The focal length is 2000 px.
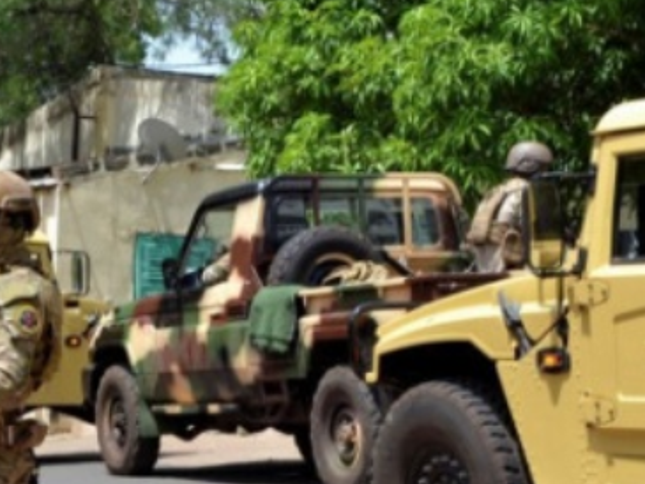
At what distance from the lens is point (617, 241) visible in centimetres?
727

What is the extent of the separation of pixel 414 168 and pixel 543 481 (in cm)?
951

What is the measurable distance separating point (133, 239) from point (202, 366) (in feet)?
42.7

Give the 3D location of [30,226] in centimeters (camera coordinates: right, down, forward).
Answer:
(-89, -5, 610)

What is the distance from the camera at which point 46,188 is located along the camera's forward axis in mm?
26263

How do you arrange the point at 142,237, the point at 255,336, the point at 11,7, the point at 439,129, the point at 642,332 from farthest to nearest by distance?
the point at 11,7, the point at 142,237, the point at 439,129, the point at 255,336, the point at 642,332

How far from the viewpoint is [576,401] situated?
732 cm

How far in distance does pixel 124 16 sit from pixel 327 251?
20.4 m

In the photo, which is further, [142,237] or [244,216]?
[142,237]

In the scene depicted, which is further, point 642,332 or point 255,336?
point 255,336

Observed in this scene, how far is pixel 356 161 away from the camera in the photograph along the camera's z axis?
1799cm

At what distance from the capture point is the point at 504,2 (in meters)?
15.6

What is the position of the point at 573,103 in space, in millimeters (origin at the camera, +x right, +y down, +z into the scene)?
(2067, -1143, 16439)

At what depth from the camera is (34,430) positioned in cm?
595

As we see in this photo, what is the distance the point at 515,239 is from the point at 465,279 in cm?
55

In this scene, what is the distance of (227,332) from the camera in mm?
13427

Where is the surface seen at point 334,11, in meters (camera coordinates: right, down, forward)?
(0.12, -2.16, 18.72)

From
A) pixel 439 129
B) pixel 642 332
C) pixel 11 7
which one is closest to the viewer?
pixel 642 332

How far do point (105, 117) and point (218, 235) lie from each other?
18326 mm

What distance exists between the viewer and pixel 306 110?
62.4 ft

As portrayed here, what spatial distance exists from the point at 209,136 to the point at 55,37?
4.91m

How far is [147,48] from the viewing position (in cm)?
3501

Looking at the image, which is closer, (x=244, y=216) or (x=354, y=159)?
(x=244, y=216)
